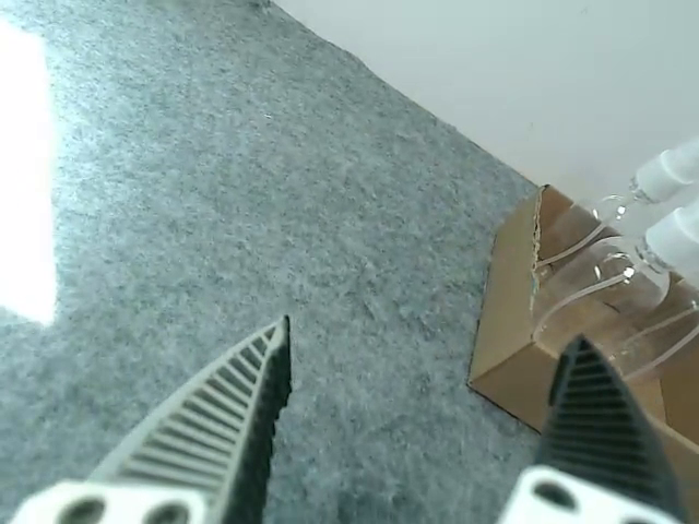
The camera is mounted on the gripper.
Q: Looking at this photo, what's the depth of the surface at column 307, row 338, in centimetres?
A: 24.7 centimetres
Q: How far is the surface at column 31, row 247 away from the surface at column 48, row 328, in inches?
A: 1.6 inches
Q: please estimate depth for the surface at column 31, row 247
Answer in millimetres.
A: 214 millimetres
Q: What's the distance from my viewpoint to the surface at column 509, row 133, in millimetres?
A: 446 millimetres
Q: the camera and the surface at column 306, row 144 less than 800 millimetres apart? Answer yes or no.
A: yes
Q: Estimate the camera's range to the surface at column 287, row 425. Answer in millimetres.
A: 214 millimetres
